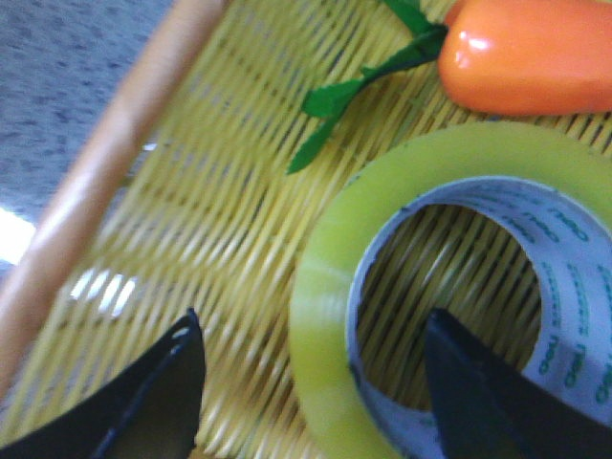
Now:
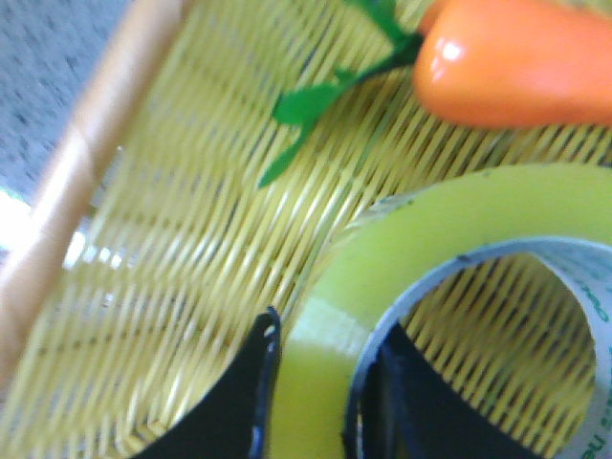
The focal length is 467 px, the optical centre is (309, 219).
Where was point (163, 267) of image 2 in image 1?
[193, 251]
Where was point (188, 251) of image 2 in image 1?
[216, 236]
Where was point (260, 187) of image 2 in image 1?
[288, 176]
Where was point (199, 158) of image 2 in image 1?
[230, 143]
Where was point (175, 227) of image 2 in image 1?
[204, 209]
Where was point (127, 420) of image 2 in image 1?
hidden
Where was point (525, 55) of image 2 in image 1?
[548, 40]
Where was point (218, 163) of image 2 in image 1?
[248, 152]
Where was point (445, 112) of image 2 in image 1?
[470, 101]
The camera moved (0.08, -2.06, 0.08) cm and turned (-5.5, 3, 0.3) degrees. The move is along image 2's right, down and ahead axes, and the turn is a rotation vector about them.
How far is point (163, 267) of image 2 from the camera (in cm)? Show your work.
In image 1: (193, 251)
Lens distortion: small
Corrected for the turn = (193, 251) rotated by (5.5, -3, -0.3) degrees = (167, 207)
Disparity in y = 207 - 267 = -60 px
Pixels from centre = 207 - 219 = -12 px
Depth = (focal length * move down - pixels from centre * move ahead) / disparity = (467 * (-2.06) - (-12) * 0.08) / (-60) = (-962.02 - (-0.96)) / (-60) = -961.06 / (-60) = 16.0 cm
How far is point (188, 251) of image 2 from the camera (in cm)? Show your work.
In image 1: (216, 236)
Lens distortion: small
Corrected for the turn = (216, 236) rotated by (5.5, -3, -0.3) degrees = (190, 192)
Disparity in y = 192 - 251 = -59 px
Pixels from centre = 192 - 219 = -27 px
Depth = (focal length * move down - pixels from centre * move ahead) / disparity = (467 * (-2.06) - (-27) * 0.08) / (-59) = (-962.02 - (-2.16)) / (-59) = -959.86 / (-59) = 16.3 cm
